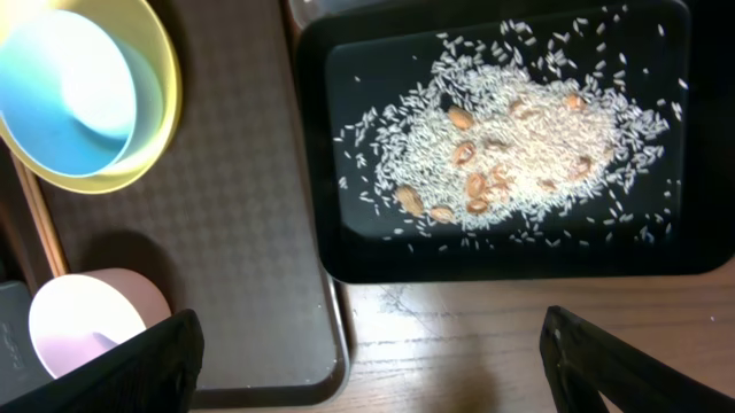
Q1. what in-plane offset gets the end effector aligned with the black tray at pixel (353, 45) in the wrist cam view
Answer in metres. Reply in plain English.
A1. The alignment correction needed for the black tray at pixel (353, 45) in the tool frame is 0.010 meters left and 0.064 meters up.

Q2. need to line the fingers up with the brown tray at pixel (204, 227), which way, left or right? Reply in plain English.
A2. To line up with the brown tray at pixel (204, 227), the gripper must shift left.

Q3. how far forward along the gripper's pointing direction is the black tray at pixel (353, 45) relative to the finger tips
Answer in metres. Reply in plain English.
A3. The approach depth from the fingertips to the black tray at pixel (353, 45) is about 0.232 meters.

